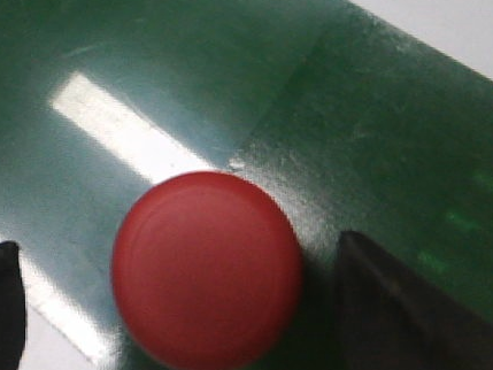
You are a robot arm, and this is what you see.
the red button @ (x=207, y=262) L-R distance from jaws: Right: 0.4 cm.
the red button @ (x=207, y=262) forward separation from the gripper tips along the approach axis: 1.0 cm.
